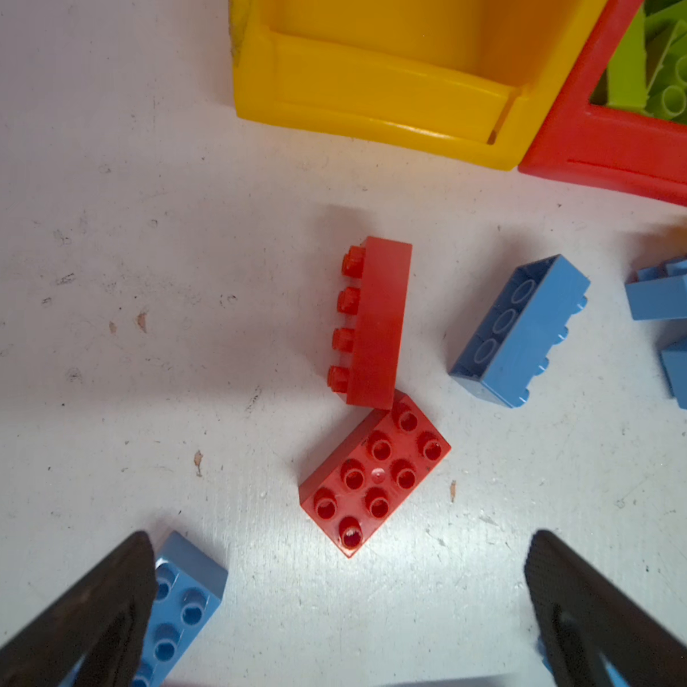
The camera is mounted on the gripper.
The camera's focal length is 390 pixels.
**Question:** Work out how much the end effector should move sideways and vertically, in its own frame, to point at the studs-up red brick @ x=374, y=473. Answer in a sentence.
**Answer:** It's 0.016 meters to the right and 0.037 meters down.

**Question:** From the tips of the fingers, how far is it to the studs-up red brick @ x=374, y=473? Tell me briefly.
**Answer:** 0.075 meters away.

